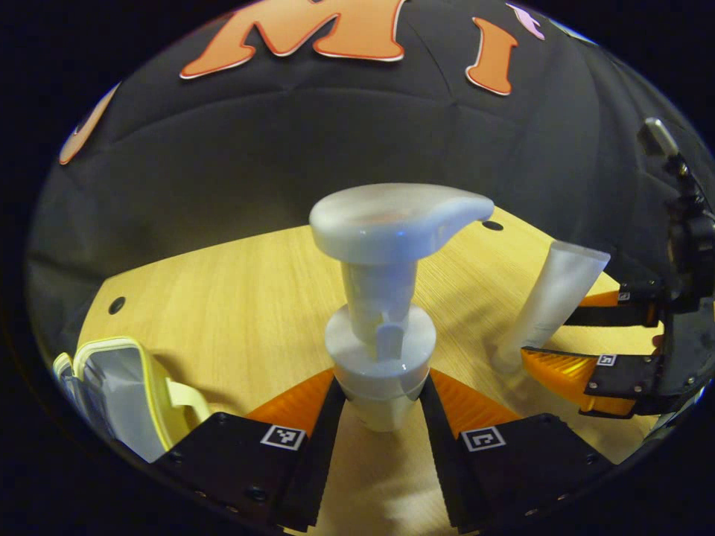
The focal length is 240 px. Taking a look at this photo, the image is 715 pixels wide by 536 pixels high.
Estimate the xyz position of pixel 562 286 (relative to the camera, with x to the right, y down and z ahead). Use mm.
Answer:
(151, 16, 128)

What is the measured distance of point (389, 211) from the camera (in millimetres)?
61

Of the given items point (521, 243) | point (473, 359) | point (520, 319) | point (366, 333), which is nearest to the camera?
point (366, 333)

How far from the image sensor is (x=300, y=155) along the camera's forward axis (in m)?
0.403

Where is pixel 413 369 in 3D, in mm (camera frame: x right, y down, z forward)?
(22, 47, 86)

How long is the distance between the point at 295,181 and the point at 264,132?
136mm

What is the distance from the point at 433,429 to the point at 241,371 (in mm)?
230

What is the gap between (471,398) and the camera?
0.304 feet

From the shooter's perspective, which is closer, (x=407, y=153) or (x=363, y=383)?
(x=363, y=383)

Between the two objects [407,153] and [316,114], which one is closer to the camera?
[316,114]

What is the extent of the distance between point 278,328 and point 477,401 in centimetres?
25.1

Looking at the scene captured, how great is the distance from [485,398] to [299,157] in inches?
18.94

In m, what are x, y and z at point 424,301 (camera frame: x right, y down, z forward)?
(0.091, 0.053, 0.313)

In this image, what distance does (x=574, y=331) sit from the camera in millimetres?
228

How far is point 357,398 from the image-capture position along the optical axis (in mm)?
104

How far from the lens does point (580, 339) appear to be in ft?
0.701

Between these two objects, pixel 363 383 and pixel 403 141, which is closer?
pixel 363 383

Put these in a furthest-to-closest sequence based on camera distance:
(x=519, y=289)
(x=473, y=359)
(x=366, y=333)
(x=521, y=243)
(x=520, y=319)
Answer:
(x=521, y=243), (x=519, y=289), (x=473, y=359), (x=520, y=319), (x=366, y=333)

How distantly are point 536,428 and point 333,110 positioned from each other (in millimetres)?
515

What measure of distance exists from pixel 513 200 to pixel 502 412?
1.942 ft

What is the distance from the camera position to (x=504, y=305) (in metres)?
0.293

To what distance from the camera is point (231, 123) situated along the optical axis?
302mm

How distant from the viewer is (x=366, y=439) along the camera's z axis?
0.159 meters
